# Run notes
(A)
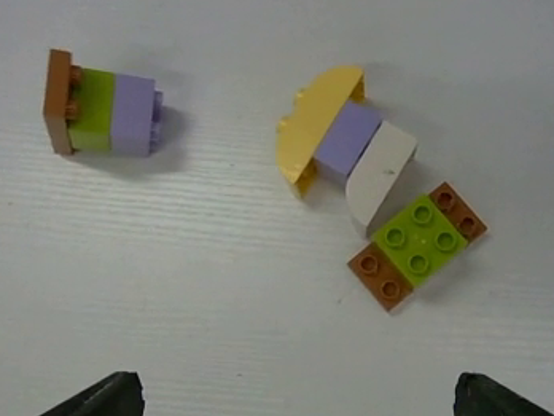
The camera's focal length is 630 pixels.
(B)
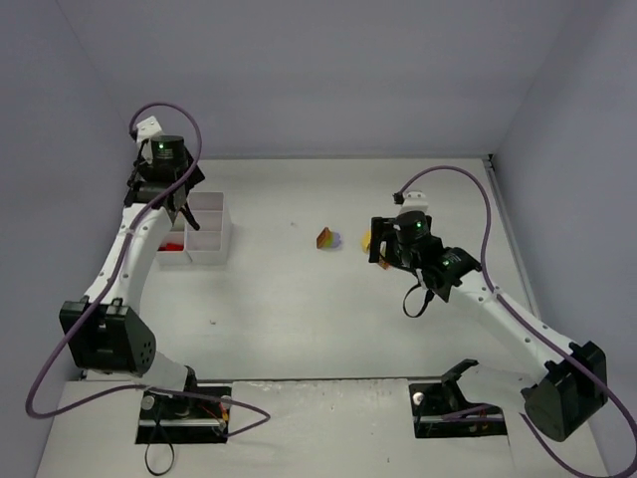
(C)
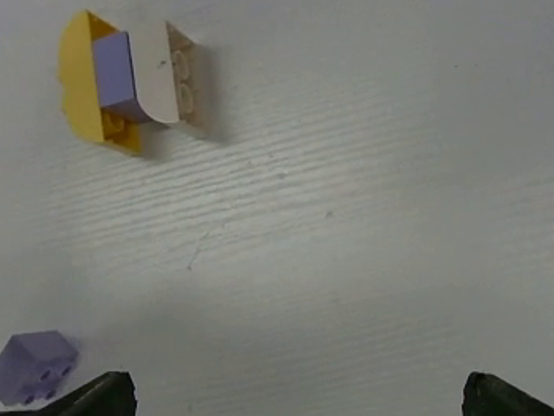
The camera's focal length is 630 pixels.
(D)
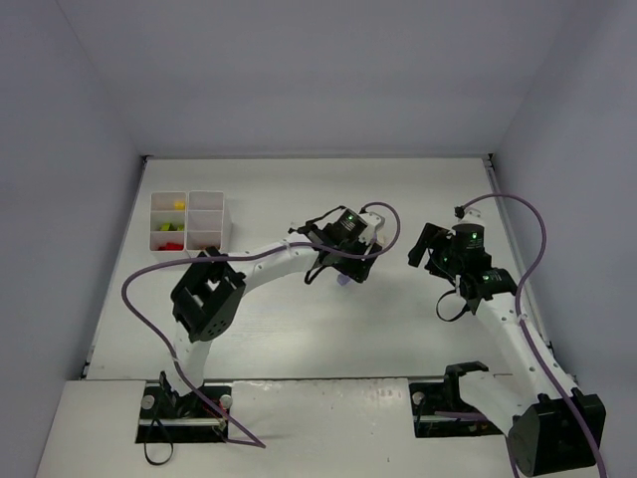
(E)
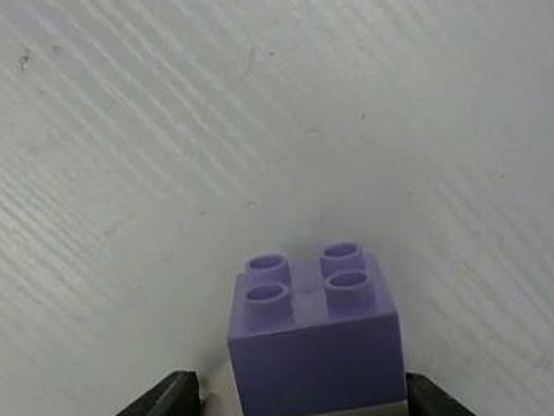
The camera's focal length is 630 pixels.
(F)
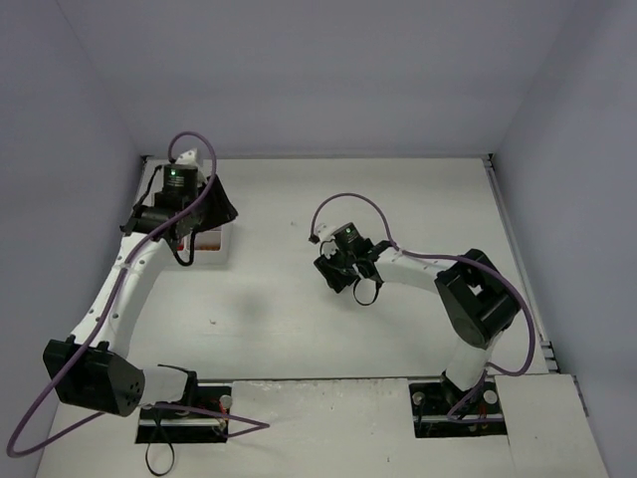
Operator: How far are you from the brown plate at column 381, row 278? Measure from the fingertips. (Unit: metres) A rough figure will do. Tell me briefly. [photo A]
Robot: Approximately 0.16 m.
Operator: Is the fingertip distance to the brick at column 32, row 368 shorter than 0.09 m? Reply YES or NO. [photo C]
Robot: NO
